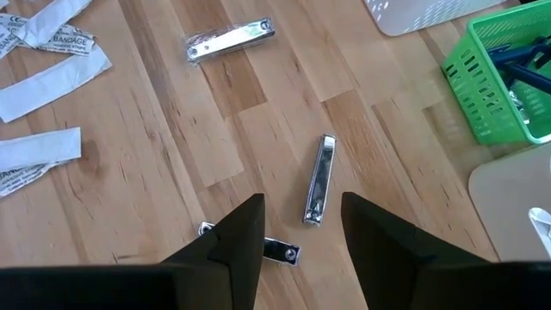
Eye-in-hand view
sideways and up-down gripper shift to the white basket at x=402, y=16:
10.0 cm right and 8.5 cm up
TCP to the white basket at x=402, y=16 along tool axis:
18.5 cm
